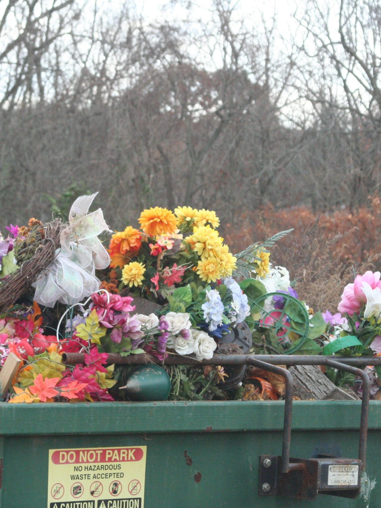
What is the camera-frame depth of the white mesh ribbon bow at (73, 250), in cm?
532.0
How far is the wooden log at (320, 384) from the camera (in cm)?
563.7
